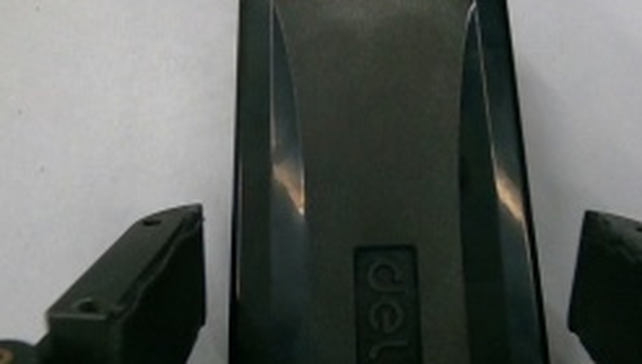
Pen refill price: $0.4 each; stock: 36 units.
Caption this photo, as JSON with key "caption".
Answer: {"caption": "A black block with raised lettering between two open gripper fingers on a pale surface"}
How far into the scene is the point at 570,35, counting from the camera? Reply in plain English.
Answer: Estimated at 13.2 cm.
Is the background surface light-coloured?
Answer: Yes, it's pale grey-white.
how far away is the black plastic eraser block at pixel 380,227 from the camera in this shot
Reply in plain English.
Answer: Roughly 9.2 cm.
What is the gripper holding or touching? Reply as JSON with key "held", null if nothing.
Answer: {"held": null}
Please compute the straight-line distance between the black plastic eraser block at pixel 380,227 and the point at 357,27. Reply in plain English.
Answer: Roughly 3.5 cm.
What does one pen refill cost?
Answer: One pen refill costs $0.4.
